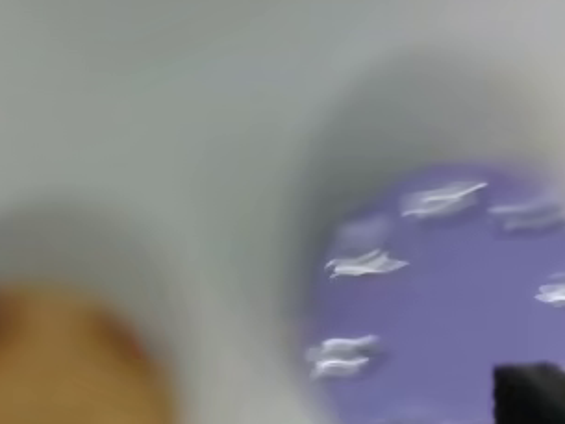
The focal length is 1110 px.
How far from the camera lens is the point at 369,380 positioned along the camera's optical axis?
24.0 cm

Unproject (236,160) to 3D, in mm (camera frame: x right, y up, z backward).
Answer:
(-11, 12, -256)

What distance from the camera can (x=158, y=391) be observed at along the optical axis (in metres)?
0.25

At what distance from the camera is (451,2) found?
0.833 ft

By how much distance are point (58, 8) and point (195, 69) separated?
0.03 metres

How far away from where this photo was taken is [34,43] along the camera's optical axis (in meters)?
0.25

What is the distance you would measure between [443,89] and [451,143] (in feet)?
0.04

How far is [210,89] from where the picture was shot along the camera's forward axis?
9.96 inches

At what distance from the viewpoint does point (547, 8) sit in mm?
259

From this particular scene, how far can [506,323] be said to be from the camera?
0.24 m

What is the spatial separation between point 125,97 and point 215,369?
67mm

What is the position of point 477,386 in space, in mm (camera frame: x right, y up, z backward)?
(42, -37, -240)

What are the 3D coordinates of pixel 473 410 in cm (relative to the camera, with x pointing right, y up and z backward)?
(4.1, -4.2, -24.1)

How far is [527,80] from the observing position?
26.2 centimetres

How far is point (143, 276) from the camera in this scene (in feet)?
0.84

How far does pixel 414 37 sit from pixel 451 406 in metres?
0.08

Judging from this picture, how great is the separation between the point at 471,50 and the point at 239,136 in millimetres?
57

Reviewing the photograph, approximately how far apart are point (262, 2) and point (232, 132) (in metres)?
0.03
